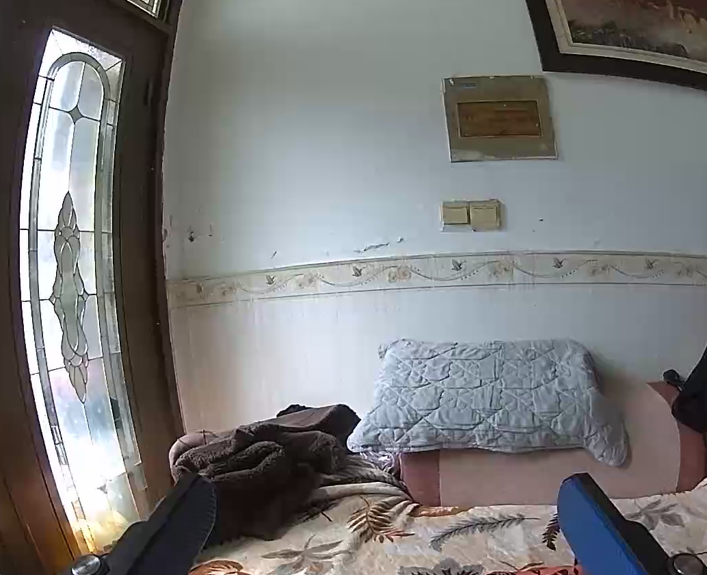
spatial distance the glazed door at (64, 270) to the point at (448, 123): 121.0 cm.
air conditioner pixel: No air conditioner in this image.
